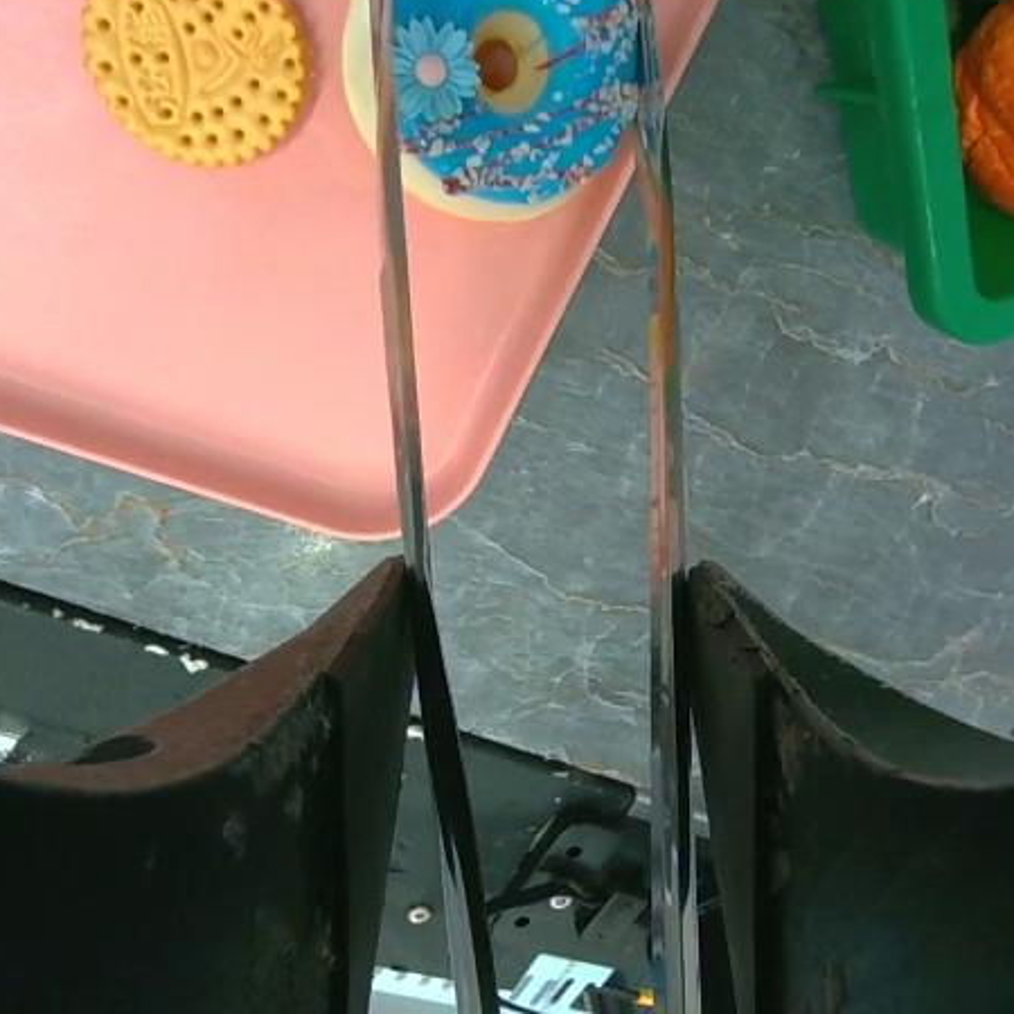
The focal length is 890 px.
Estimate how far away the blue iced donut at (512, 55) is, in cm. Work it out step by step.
Physical size ≈ 5.5 cm
Edges: (393, 70), (636, 70)
Apparent size = 636 - 393 = 243 px
Distance from the camera = focal length * physical size / apparent size = 890 * 5.5 / 243 = 20.1 cm
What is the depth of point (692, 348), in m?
0.268
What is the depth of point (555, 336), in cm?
25.7
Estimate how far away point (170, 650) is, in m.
0.275
